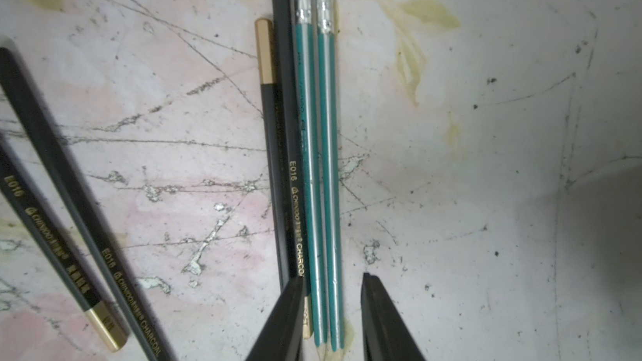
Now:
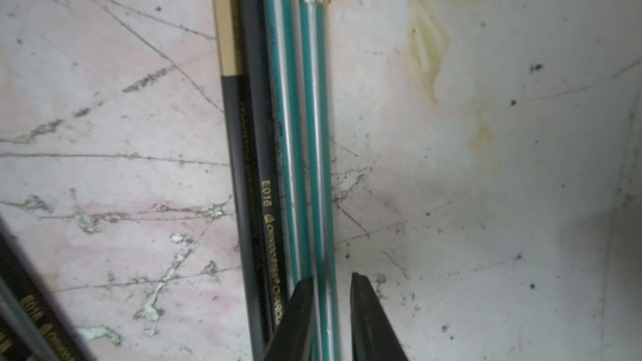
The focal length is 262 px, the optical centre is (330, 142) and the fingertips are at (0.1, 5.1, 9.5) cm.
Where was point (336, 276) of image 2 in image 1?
[341, 240]
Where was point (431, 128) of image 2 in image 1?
[414, 124]
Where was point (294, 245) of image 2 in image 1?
[311, 213]
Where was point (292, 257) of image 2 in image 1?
[309, 222]
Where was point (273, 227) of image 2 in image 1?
[298, 197]
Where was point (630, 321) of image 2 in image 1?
[578, 286]
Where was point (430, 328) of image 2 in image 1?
[415, 287]
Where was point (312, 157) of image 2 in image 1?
[324, 146]
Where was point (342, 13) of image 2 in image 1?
[347, 40]
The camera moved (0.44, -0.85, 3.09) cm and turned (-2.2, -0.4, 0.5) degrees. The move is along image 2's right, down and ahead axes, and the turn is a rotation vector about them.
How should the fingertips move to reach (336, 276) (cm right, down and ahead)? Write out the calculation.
Match in image 1: (341, 240)
Lens distortion: small
Without the rotation = (341, 240) rotated by (2.2, 0.4, -0.5) degrees = (343, 229)
Disparity in y = 229 - 276 = -47 px
Pixels from centre = 229 - 142 = 87 px
Depth = (focal length * move down - pixels from centre * move ahead) / disparity = (262 * (-0.85) - 87 * 3.09) / (-47) = (-222.7 - 268.83) / (-47) = -491.53 / (-47) = 10.5 cm
Right of the camera ~ 0.3 cm
Down from the camera ~ 5.0 cm
From the fingertips = (right, down, depth) - fingertips = (0.3, 5.0, 10.5) - (0.1, 5.1, 9.5) = (0.2, -0.1, 1.0) cm
Is that point where the fingertips would close? maybe
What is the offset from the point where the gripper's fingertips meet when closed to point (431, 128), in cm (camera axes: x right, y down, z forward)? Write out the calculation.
Match in image 1: (414, 124)
Lens distortion: small
Without the rotation = (414, 124) rotated by (2.2, 0.4, -0.5) degrees = (416, 113)
Disparity in x = 416 - 431 = -15 px
Pixels from centre = 416 - 330 = 86 px
Depth = (focal length * move right - pixels from centre * move ahead) / disparity = (262 * 0.44 - 86 * 3.09) / (-15) = (115.28 - 265.74) / (-15) = -150.46 / (-15) = 10.0 cm
Right of the camera = (x - centre x) * depth / focal length = (431 - 330) * 10.0 / 262 = 3.9 cm
Down from the camera = (y - centre y) * depth / focal length = (128 - 142) * 10.0 / 262 = -0.5 cm
From the fingertips = (right, down, depth) - fingertips = (3.9, -0.5, 10.0) - (0.1, 5.1, 9.5) = (3.8, -5.6, 0.5) cm
Is that point where the fingertips would close? no
